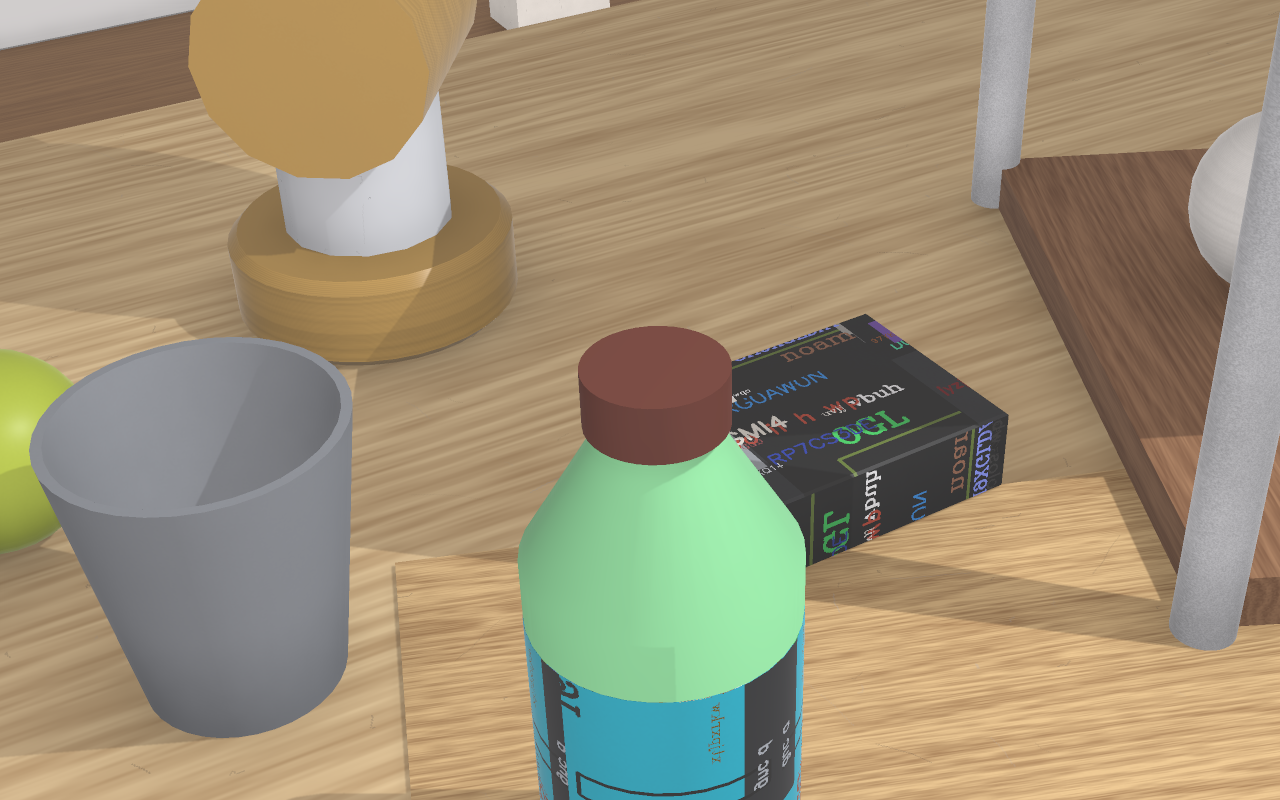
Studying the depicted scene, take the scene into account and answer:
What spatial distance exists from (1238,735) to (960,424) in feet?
0.408

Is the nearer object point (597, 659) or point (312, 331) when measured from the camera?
point (597, 659)

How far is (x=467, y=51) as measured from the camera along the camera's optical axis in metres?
0.863

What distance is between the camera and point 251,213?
2.119 feet

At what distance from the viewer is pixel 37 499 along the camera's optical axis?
509 millimetres

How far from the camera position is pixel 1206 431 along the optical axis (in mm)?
445

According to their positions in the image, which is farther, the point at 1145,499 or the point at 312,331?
the point at 312,331

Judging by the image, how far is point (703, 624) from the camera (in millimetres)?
332

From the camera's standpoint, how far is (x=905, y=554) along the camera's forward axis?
516mm

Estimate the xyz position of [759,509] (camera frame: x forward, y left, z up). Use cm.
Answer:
(34.2, -2.4, -2.2)

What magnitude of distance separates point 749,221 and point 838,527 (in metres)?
0.221

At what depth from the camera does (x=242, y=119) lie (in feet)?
1.884

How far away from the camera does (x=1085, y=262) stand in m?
0.624

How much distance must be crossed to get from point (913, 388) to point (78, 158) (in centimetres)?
42.8

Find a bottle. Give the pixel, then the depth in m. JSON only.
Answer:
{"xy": [663, 592], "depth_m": 0.331}

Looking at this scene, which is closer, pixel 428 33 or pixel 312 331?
pixel 428 33

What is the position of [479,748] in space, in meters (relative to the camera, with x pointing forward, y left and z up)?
(0.455, 0.043, -0.093)

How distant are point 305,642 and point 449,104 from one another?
0.411 meters
